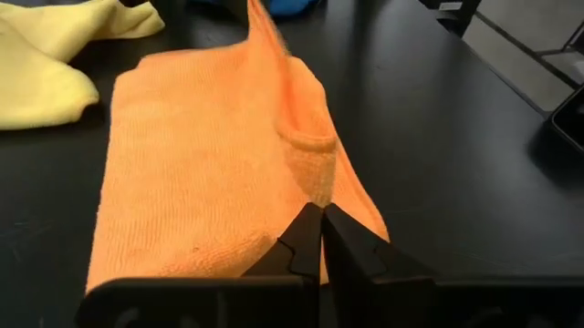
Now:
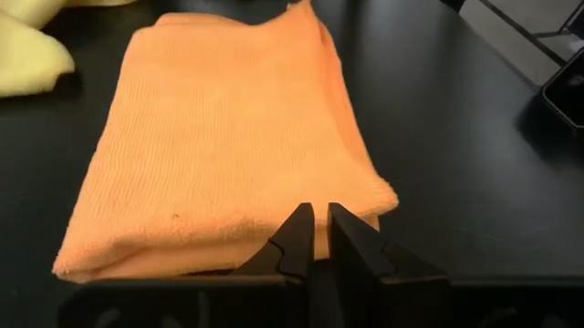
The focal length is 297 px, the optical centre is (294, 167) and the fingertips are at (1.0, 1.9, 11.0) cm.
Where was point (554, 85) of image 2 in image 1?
[562, 112]
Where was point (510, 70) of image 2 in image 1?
[517, 96]
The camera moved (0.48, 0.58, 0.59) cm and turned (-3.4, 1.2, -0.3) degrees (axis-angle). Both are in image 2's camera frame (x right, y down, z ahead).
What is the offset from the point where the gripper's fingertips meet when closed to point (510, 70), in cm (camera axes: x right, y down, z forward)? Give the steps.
In image 1: (517, 96)
Lens distortion: small
Without the rotation = (517, 96) rotated by (3.4, -1.2, 0.3) degrees = (511, 79)
Parallax in y = 79 - 70 = 9 px, too small to triangulate
Depth ~ 24.6 cm
Right of the camera ~ 18.2 cm
Down from the camera ~ -8.1 cm
Offset = (right, down, depth) - fingertips = (18.2, -8.1, 24.6) - (1.0, 1.9, 11.0) = (17.2, -10.0, 13.6) cm
Would closing now pinch that exact spot? no
